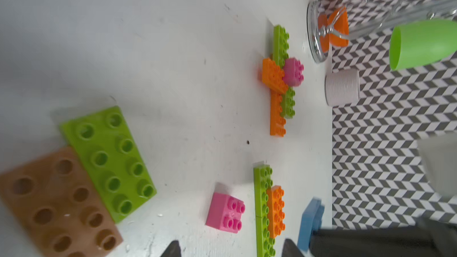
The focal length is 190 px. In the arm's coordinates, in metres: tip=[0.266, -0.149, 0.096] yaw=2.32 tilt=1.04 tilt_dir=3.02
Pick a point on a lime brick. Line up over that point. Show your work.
Lime brick: pixel (109, 159)
Where the gripper would land: (138, 214)
Offset right in the picture ≈ -0.028 m
Offset up in the picture ≈ 0.038 m
Picture right, in the arm's axes = (cos(yaw), sin(yaw)) = (cos(2.32), sin(2.32)) = (-0.681, 0.732)
Picture up, in the arm's axes = (-sin(yaw), cos(yaw)) = (-0.732, -0.681)
Move = offset right × picture right + offset up × picture up = -0.028 × (-0.681, 0.732) + 0.038 × (-0.732, -0.681) = (-0.009, -0.046) m
New position = tip + move = (0.266, -0.149) + (-0.009, -0.046) = (0.257, -0.195) m
Distance to move = √((-0.009)² + (-0.046)²) = 0.047 m
Lined up before the move (within 0.02 m)? 0.047 ≥ 0.02, so no
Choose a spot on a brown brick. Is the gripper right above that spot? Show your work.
Brown brick: pixel (55, 212)
Where the gripper would land: (138, 214)
Offset right in the picture ≈ -0.051 m
Offset up in the picture ≈ 0.014 m
Picture right, in the arm's axes = (cos(yaw), sin(yaw)) = (cos(2.32), sin(2.32)) = (-0.681, 0.732)
Picture up, in the arm's axes = (-sin(yaw), cos(yaw)) = (-0.732, -0.681)
Move = offset right × picture right + offset up × picture up = -0.051 × (-0.681, 0.732) + 0.014 × (-0.732, -0.681) = (0.024, -0.047) m
New position = tip + move = (0.266, -0.149) + (0.024, -0.047) = (0.290, -0.196) m
Distance to move = √(0.024² + (-0.047)²) = 0.053 m
Lined up (within 0.02 m)? 0.053 ≥ 0.02, so no
